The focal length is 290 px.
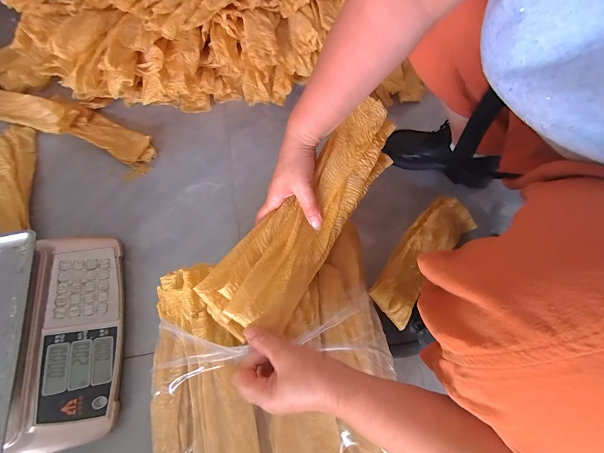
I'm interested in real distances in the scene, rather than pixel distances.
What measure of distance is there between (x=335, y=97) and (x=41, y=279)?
563 mm

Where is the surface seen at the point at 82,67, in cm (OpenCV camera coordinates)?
(-44.8, -32.4, 59.3)

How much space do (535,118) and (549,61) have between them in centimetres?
3.8

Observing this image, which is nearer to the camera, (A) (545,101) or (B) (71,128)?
(A) (545,101)

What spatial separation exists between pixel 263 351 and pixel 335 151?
0.267m

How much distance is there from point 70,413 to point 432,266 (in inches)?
22.32

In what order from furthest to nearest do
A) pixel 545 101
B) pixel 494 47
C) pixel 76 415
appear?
pixel 76 415 > pixel 494 47 > pixel 545 101

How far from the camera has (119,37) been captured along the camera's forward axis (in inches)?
23.93

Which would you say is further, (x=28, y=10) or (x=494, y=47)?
(x=28, y=10)

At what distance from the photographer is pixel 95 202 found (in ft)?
2.106

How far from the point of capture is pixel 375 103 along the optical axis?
0.420 m

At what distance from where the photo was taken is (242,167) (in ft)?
2.240

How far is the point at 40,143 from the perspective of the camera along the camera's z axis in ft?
2.343

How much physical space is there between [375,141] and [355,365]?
0.987 ft

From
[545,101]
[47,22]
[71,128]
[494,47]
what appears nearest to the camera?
[545,101]

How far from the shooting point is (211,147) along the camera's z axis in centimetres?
69.9

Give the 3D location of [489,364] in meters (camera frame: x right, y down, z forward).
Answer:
(0.095, 0.070, 0.147)

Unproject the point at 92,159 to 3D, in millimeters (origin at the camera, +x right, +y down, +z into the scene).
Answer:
(-493, -158, 685)

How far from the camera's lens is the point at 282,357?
288 millimetres

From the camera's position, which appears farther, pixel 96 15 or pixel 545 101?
pixel 96 15

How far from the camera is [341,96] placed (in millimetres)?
337

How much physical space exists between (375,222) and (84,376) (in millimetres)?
603

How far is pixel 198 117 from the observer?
2.431ft
